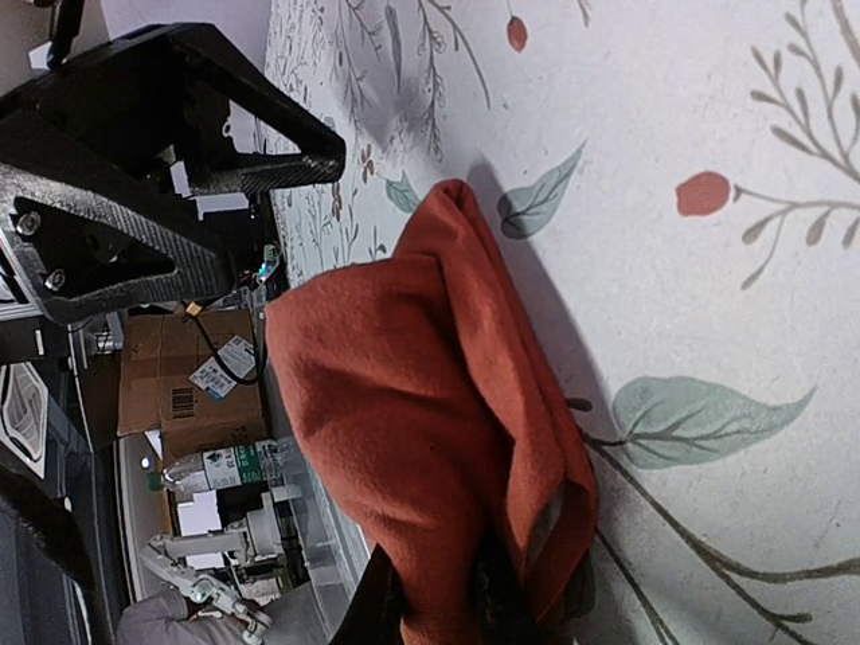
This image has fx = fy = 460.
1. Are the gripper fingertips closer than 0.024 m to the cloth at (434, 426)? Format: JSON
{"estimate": false}
